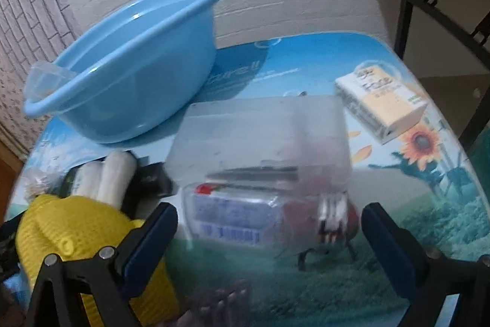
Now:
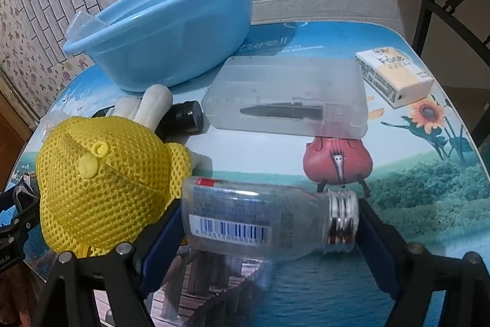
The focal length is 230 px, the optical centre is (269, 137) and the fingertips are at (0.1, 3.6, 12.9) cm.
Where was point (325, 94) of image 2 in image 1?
[299, 151]
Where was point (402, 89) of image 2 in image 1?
[392, 123]
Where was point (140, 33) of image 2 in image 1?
[95, 89]
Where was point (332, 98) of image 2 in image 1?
[309, 156]
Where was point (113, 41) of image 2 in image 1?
[71, 100]
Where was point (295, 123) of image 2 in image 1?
[269, 186]
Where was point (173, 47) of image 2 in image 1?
[133, 97]
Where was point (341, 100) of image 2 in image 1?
[320, 158]
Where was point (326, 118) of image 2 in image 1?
[303, 178]
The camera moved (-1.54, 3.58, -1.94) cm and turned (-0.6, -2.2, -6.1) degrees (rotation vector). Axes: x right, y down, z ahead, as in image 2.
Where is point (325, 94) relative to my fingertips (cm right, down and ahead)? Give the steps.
Same point in image 1: (299, 151)
Lens distortion: small
Without the rotation = (299, 151) rotated by (0.6, 2.2, 6.1) degrees = (306, 152)
Parallax in y = 152 - 94 = 58 px
Pixels from centre = 152 - 137 = 15 px
Depth = (focal length * move down - pixels from centre * move ahead) / parallax = (230 * 3.58 - 15 * (-1.94)) / 58 = (823.4 - (-29.1)) / 58 = 852.5 / 58 = 14.7 cm
Right of the camera = (x - centre x) * depth / focal length = (325 - 269) * 14.7 / 230 = 3.6 cm
Down from the camera = (y - centre y) * depth / focal length = (94 - 137) * 14.7 / 230 = -2.7 cm
From the fingertips = (right, down, depth) - fingertips = (3.6, -2.7, 14.7) - (0.1, 3.6, 12.9) = (3.5, -6.3, 1.8) cm
If I closed now, would that point be between the fingertips? no
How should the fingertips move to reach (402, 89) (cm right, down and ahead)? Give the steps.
Same point in image 1: (392, 123)
Lens distortion: too large to triangulate
Estimated depth ~ 15.3 cm
Right of the camera ~ 10.3 cm
Down from the camera ~ -3.7 cm
From the fingertips = (right, down, depth) - fingertips = (10.3, -3.7, 15.3) - (0.1, 3.6, 12.9) = (10.2, -7.3, 2.4) cm
If I closed now, would that point be between the fingertips? no
